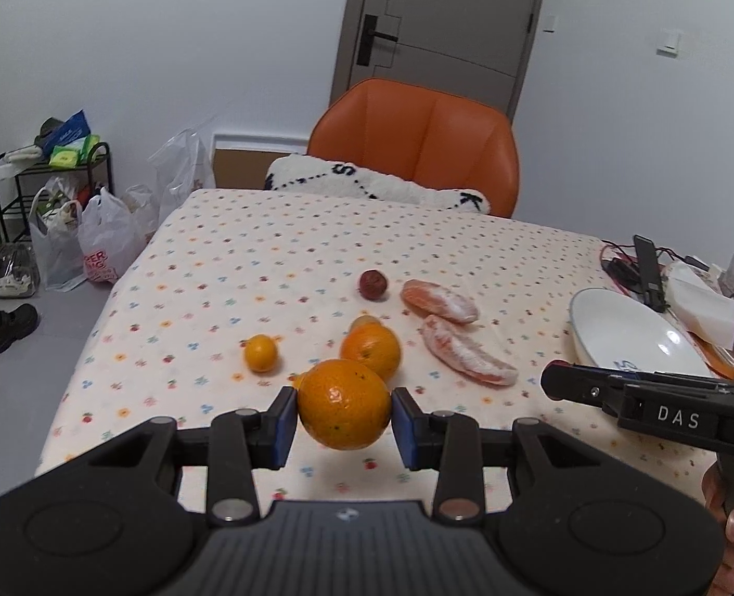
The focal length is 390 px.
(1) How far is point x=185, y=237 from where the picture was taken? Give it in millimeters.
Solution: 374 mm
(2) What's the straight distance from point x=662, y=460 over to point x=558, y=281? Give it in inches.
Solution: 10.5 in
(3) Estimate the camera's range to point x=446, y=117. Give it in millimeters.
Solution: 821 mm
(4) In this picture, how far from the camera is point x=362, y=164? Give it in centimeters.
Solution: 86.6 cm
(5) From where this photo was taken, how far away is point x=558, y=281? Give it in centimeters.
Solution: 45.3 cm
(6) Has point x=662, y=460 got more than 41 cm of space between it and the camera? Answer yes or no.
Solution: No
